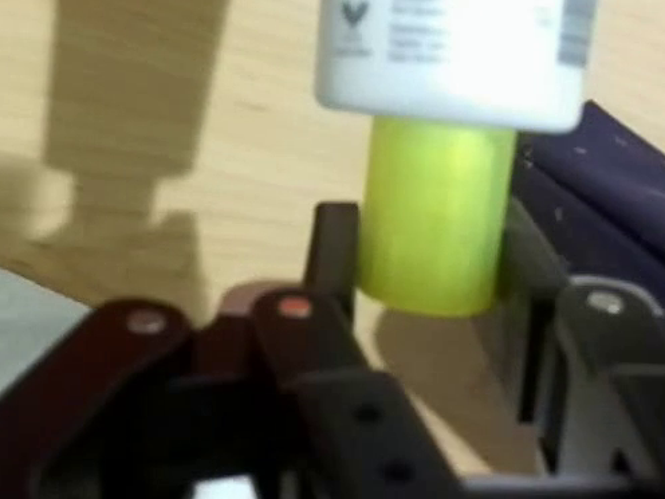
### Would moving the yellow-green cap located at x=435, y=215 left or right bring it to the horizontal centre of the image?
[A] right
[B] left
[B] left

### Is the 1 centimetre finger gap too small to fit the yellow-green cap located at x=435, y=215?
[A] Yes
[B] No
[A] Yes

